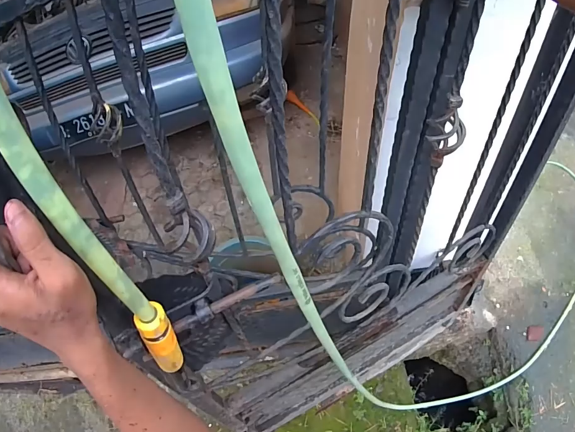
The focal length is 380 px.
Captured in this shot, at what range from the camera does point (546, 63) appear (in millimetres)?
524

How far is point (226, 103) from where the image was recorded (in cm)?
24.6

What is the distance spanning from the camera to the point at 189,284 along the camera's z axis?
1.398 feet

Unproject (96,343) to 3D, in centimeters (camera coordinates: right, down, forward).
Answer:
(-14.0, 8.0, 23.5)

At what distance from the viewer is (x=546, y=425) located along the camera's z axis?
3.713 feet

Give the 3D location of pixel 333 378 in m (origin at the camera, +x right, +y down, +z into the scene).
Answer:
(0.113, 0.445, 0.980)

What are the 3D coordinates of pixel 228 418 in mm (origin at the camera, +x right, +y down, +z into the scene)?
(-147, 413, 723)

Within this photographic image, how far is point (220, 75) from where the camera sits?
0.753 feet

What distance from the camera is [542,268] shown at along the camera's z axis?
1.448 m

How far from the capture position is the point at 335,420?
1.349 metres

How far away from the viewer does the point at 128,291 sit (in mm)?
293

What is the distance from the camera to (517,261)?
1467 millimetres
